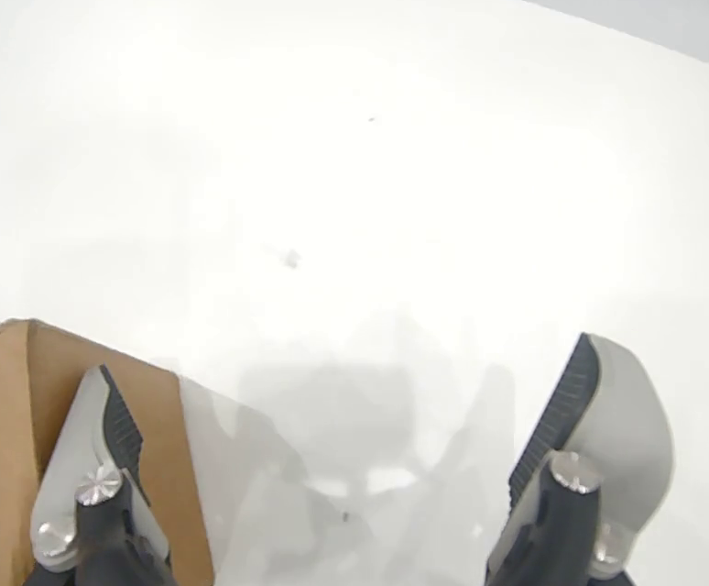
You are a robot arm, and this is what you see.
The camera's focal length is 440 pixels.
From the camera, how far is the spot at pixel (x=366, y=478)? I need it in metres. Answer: approx. 0.155m
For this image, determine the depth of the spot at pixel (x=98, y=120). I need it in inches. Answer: approx. 9.0in
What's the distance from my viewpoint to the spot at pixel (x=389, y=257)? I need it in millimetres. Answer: approx. 188mm
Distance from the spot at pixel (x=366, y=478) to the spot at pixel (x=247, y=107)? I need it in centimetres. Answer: approx. 18.2cm
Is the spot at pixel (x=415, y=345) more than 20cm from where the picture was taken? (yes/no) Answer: no
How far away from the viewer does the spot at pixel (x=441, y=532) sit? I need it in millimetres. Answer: approx. 147mm
